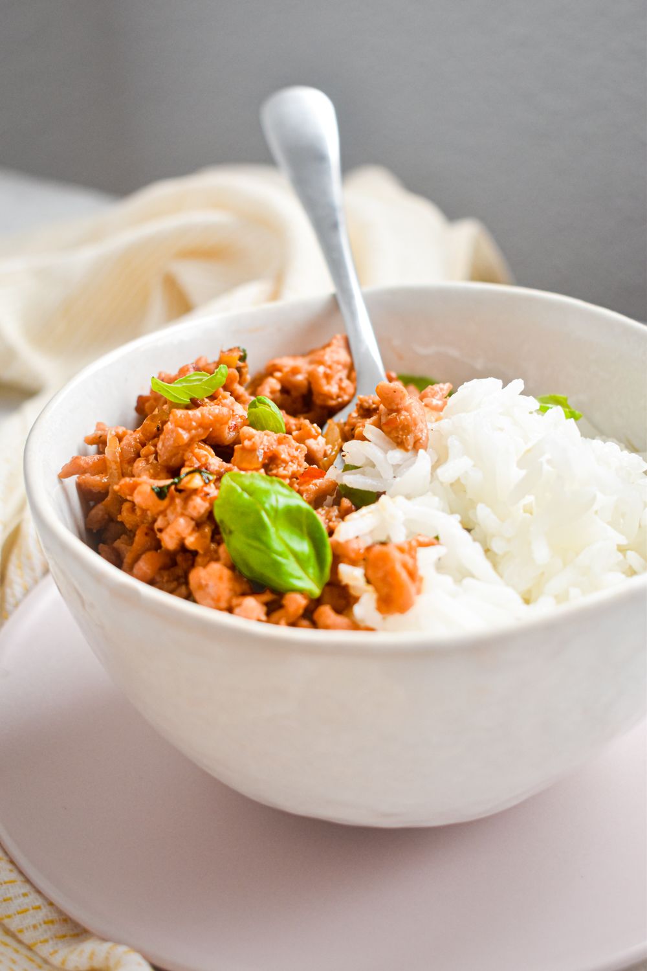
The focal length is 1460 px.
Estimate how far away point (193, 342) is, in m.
0.396
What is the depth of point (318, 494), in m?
0.341
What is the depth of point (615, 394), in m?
0.384
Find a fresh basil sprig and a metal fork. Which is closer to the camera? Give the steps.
Fresh basil sprig: at (273, 533), depth ≈ 30.2 cm
Metal fork: at (322, 204), depth ≈ 42.6 cm
Comparison: 30.2 < 42.6
Answer: fresh basil sprig
